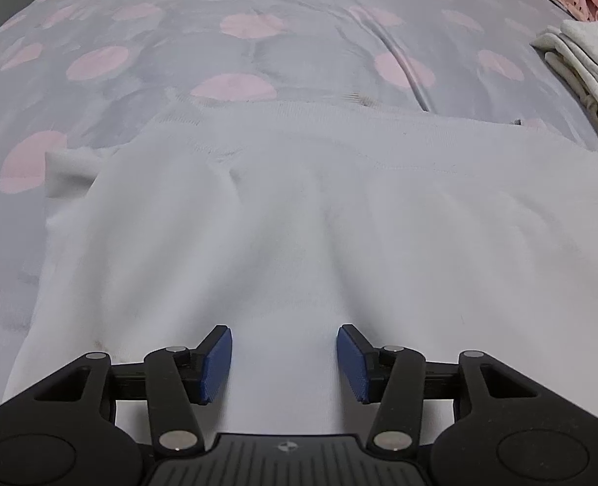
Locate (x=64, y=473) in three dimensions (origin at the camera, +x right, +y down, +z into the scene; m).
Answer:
(-0.040, 0.040, 0.043)

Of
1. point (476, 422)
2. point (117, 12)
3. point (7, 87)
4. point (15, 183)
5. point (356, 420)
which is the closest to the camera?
point (476, 422)

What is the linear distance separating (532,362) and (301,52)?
0.33 metres

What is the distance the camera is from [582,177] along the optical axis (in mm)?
262

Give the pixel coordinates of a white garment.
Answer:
[333,233]

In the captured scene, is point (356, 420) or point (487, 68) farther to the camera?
point (487, 68)

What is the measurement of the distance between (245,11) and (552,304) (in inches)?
17.52

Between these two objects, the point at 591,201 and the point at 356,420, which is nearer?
the point at 356,420

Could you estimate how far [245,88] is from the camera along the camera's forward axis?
0.29m

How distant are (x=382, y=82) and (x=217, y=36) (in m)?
0.18

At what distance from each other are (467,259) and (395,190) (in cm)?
6.1

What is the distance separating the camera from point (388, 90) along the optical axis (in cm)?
29.9

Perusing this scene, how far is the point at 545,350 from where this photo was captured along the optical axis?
17.4cm

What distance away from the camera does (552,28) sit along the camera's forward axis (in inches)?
15.21

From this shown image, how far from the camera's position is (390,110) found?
0.27 m

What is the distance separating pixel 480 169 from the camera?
244mm

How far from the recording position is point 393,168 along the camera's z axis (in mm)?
230

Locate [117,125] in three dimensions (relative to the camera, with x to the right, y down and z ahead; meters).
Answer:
(-0.147, -0.097, 0.258)
